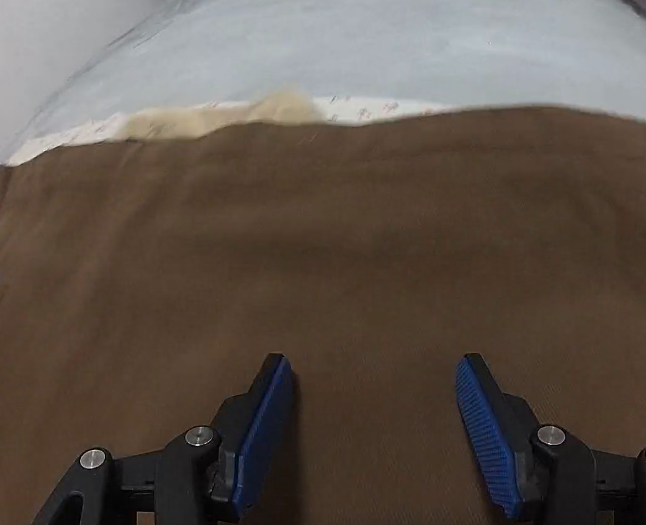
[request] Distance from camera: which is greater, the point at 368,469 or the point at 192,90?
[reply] The point at 192,90
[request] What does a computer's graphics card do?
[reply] It produces the images that are shown on the screen.
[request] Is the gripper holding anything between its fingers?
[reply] No, nothing is between them
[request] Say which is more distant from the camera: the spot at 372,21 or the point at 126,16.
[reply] The point at 126,16
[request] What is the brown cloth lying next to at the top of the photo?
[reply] White and beige fabric
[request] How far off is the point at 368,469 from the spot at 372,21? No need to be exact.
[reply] Approx. 0.55 meters
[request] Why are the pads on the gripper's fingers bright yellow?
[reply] The pads on the gripper's fingers are blue, not yellow.
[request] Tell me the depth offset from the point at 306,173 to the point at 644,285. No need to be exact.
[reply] Approx. -0.07 meters
